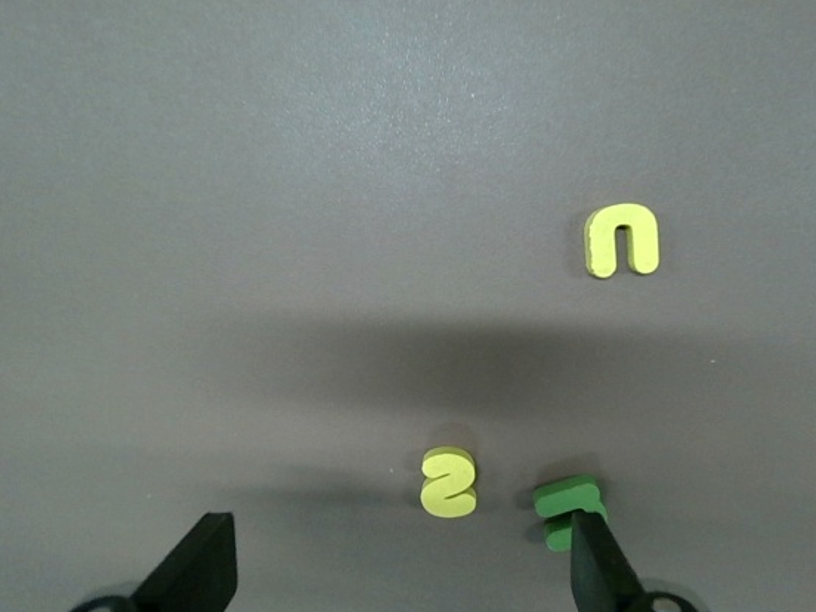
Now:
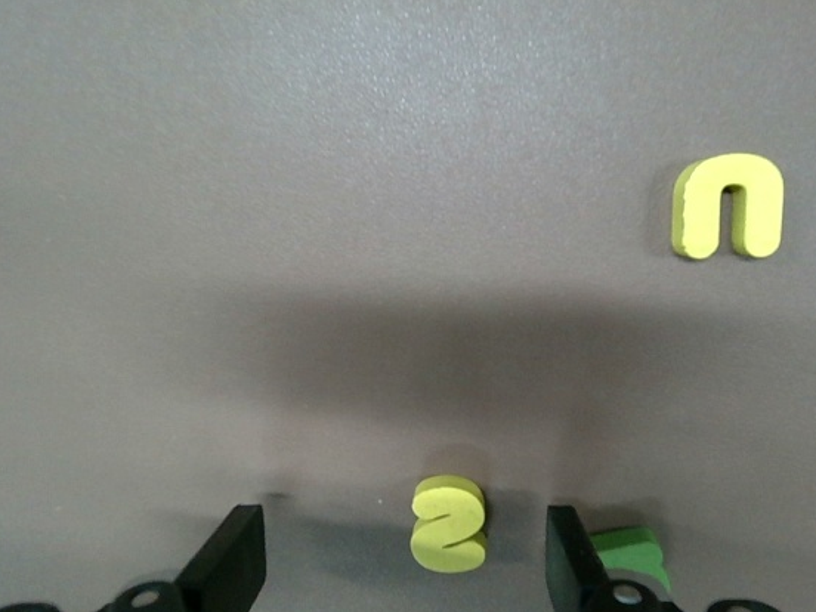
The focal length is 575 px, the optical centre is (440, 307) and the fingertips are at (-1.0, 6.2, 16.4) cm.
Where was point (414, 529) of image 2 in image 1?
[424, 486]
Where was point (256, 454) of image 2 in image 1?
[300, 442]
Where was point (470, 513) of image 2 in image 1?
[464, 472]
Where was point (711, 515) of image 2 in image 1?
[634, 461]
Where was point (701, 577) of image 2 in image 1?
[631, 508]
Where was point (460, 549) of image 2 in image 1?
[457, 499]
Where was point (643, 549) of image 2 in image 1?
[585, 488]
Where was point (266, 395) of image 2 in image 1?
[303, 397]
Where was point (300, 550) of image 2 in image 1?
[331, 512]
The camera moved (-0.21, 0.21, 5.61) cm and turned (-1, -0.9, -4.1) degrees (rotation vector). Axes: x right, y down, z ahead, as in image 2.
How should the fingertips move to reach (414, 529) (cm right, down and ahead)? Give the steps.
In image 1: (424, 486)
Lens distortion: small
With the camera's turn undone = (424, 486) rotated by (1, 0.9, 4.1) degrees = (421, 474)
Parallax in y = 474 - 529 = -55 px
Pixels from centre = 474 - 307 = 167 px
Depth = (focal length * move down - pixels from centre * move ahead) / parallax = (575 * 0.21 - 167 * 5.61) / (-55) = (120.75 - 936.87) / (-55) = -816.12 / (-55) = 14.8 cm
Right of the camera = (x - centre x) * depth / focal length = (414 - 440) * 14.8 / 575 = -0.7 cm
Down from the camera = (y - centre y) * depth / focal length = (529 - 307) * 14.8 / 575 = 5.7 cm
Offset = (right, down, depth) - fingertips = (-0.7, 5.7, 14.8) - (-1.0, 6.2, 16.4) = (0.3, -0.5, -1.6) cm
Between the fingers? yes
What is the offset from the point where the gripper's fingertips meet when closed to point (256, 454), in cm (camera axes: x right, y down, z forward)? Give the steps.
In image 1: (300, 442)
Lens distortion: small
With the camera's turn undone = (300, 442) rotated by (1, 0.9, 4.1) degrees = (301, 421)
Parallax in x = 301 - 256 = 45 px
Pixels from centre = 301 - 440 = -139 px
Depth = (focal length * move right - pixels from centre * move ahead) / parallax = (575 * (-0.21) - (-139) * 5.61) / 45 = (-120.75 - (-779.79)) / 45 = 659.04 / 45 = 14.6 cm
Right of the camera = (x - centre x) * depth / focal length = (256 - 440) * 14.6 / 575 = -4.7 cm
Down from the camera = (y - centre y) * depth / focal length = (454 - 307) * 14.6 / 575 = 3.7 cm
Offset = (right, down, depth) - fingertips = (-4.7, 3.7, 14.6) - (-1.0, 6.2, 16.4) = (-3.7, -2.5, -1.8) cm
Between the fingers? no
